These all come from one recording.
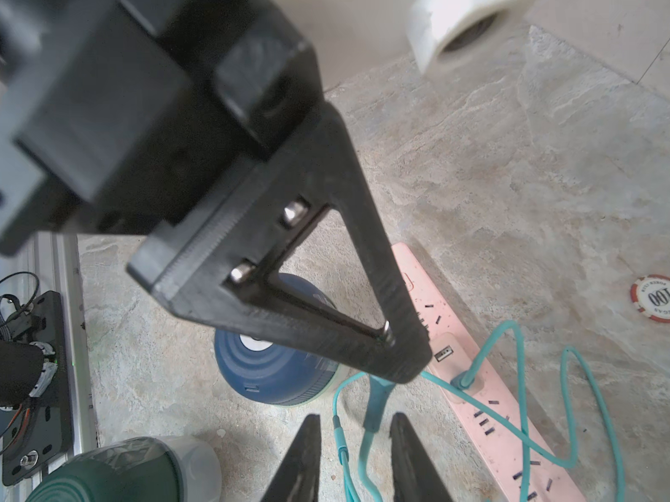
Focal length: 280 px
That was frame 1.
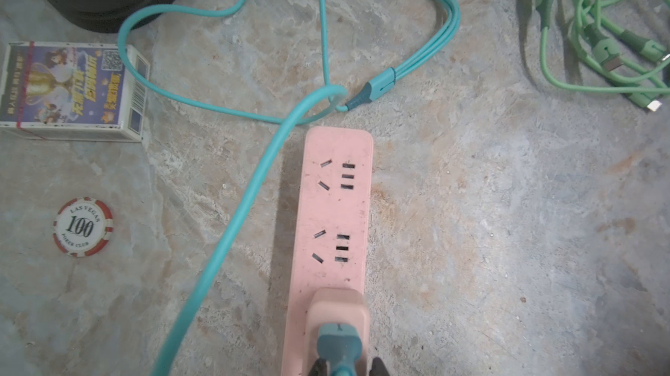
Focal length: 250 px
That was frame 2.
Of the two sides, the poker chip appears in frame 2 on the left.
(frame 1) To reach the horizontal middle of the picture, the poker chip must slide left.
